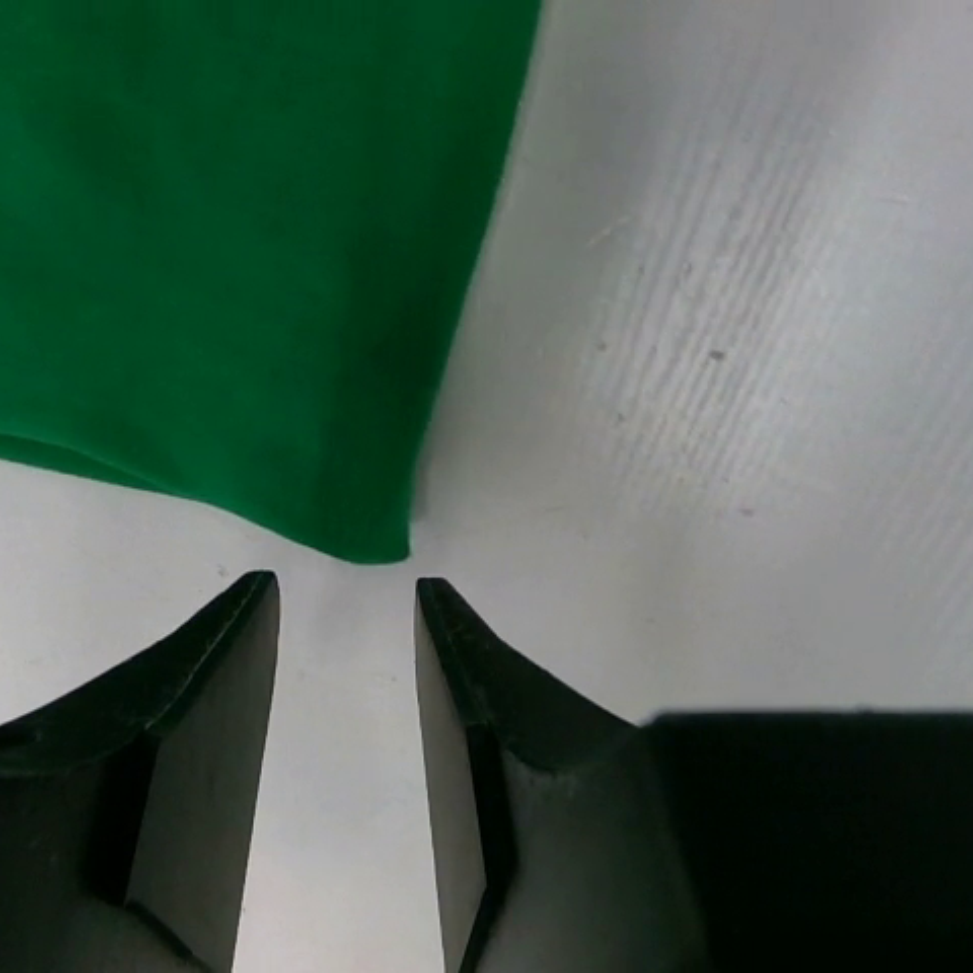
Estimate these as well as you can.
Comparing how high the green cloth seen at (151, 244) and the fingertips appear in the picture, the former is higher.
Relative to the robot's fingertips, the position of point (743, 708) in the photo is lower.
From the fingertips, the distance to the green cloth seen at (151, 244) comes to 8.7 cm.
